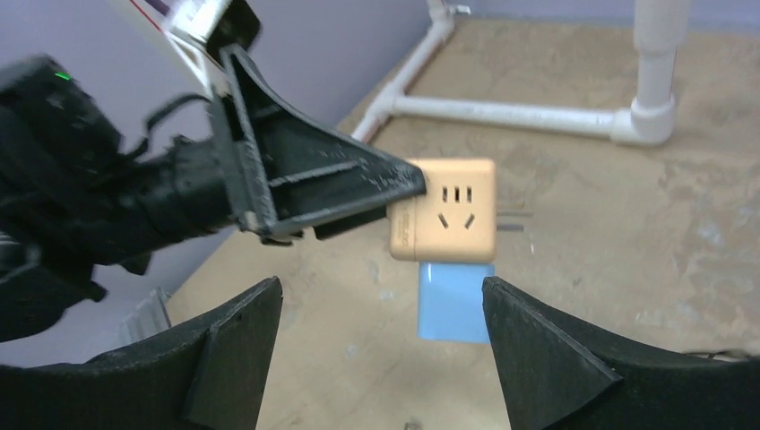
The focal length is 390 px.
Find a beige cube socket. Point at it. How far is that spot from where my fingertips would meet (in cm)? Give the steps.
Where the fingertips would meet: at (382, 289), depth: about 14.8 cm
Beige cube socket: at (444, 219), depth: about 20.6 cm
Ahead = object depth - fingertip depth = 20.6 - 14.8 = 5.8 cm
Right of the fingertips: about 3.2 cm
Down from the fingertips: about -2.6 cm
Straight-line distance = sqrt(ahead^2 + right^2 + down^2) = sqrt(5.8^2 + 3.2^2 + (-2.6)^2) = 7.1 cm
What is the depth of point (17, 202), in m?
0.20
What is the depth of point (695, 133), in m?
0.37
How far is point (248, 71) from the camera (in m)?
0.20
